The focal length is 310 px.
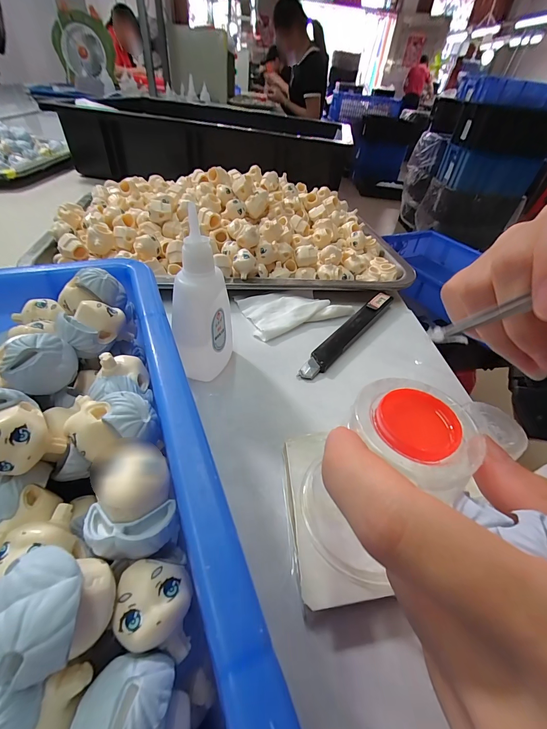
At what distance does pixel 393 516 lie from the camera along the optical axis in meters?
0.064

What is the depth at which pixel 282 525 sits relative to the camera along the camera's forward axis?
0.139 metres

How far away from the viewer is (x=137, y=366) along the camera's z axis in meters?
0.127

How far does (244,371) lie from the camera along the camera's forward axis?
0.211m

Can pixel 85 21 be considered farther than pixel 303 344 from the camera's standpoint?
Yes

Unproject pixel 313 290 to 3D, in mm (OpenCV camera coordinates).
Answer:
(36, -66, 277)

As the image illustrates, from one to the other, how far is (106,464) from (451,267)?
84.8 cm

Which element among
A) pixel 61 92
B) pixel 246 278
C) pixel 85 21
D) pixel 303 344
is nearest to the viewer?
pixel 303 344

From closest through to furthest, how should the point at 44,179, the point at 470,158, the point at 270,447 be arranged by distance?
the point at 270,447 < the point at 44,179 < the point at 470,158

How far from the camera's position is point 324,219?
0.336m

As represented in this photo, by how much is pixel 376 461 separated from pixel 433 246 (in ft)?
2.858

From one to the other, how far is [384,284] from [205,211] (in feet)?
0.582

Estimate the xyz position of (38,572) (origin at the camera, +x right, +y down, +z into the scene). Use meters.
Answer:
(-0.050, 0.044, 0.066)

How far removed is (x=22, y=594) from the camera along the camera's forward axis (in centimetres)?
6.3

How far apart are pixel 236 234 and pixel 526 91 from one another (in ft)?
8.404

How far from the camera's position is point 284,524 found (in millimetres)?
139

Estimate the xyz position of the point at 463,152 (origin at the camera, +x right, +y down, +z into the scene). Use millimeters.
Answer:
(1236, -1378, 2026)

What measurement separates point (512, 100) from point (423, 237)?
6.211ft

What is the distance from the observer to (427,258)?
79.3 centimetres

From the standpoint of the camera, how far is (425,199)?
2362mm

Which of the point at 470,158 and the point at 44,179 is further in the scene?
the point at 470,158

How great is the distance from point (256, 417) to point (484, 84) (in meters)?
2.579

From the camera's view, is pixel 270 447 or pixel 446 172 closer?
pixel 270 447
